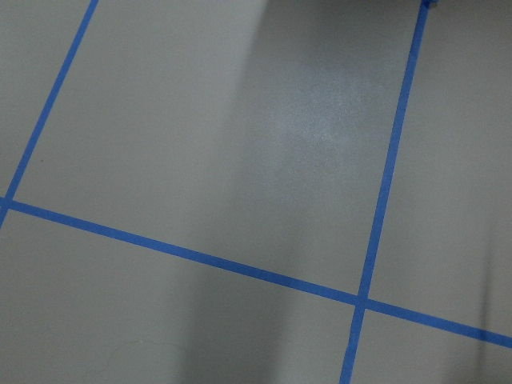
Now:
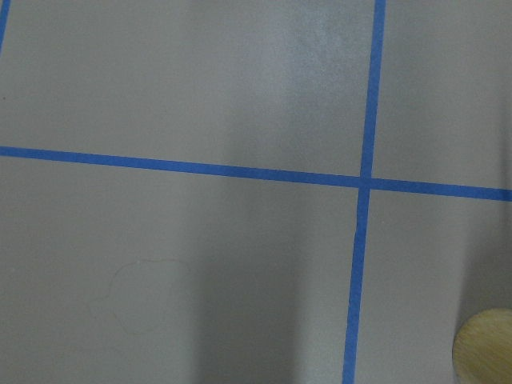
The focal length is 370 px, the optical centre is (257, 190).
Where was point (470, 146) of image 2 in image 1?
[456, 285]
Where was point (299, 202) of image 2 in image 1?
[300, 310]
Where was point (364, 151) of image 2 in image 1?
[364, 272]
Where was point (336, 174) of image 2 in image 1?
[337, 288]
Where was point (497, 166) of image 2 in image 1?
[478, 306]
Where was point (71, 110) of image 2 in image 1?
[103, 184]
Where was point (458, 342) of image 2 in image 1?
out of view
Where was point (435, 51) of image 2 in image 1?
[436, 194]
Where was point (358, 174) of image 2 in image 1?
[356, 293]
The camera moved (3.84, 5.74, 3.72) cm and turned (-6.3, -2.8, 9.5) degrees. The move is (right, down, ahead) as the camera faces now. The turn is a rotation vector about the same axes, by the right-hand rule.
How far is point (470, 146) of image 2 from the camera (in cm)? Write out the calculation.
Match in image 1: (456, 285)
Lens distortion: small
Corrected for the turn = (456, 285) rotated by (6.3, 2.8, -9.5) degrees = (486, 209)
Shift in y = 209 - 146 = 63 px
Pixels from centre = 209 - 190 = 19 px
Depth = (focal length * move down - pixels from centre * move ahead) / shift = (370 * 5.74 - 19 * 3.72) / 63 = (2123.8 - 70.68) / 63 = 2053.12 / 63 = 32.6 cm
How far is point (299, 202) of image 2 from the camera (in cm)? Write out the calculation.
Match in image 1: (300, 310)
Lens distortion: small
Corrected for the turn = (300, 310) rotated by (6.3, 2.8, -9.5) degrees = (333, 257)
Shift in y = 257 - 202 = 55 px
Pixels from centre = 257 - 190 = 67 px
Depth = (focal length * move down - pixels from centre * move ahead) / shift = (370 * 5.74 - 67 * 3.72) / 55 = (2123.8 - 249.24) / 55 = 1874.56 / 55 = 34.1 cm
